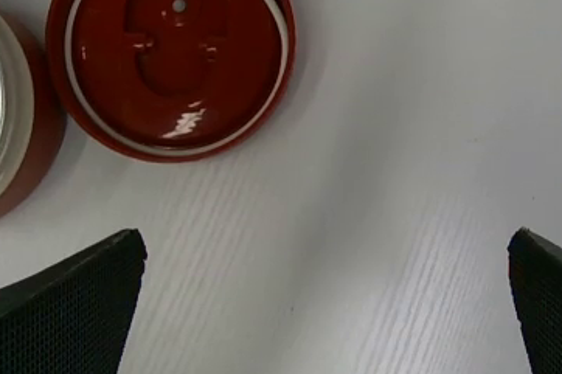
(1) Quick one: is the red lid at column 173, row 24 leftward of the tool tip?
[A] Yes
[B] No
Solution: [A]
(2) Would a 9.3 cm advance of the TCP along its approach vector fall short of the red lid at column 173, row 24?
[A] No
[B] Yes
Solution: [B]
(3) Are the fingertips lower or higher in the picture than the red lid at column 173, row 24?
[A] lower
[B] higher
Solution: [A]
